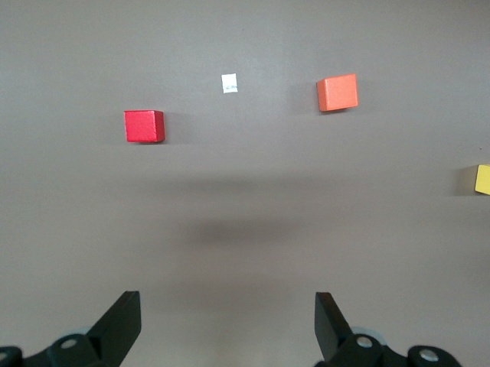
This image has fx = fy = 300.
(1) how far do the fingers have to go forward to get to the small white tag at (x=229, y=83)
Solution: Something like 34.7 cm.
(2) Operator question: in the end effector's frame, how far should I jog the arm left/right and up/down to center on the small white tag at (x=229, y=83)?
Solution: Go 2.0 cm left and 20.4 cm up.
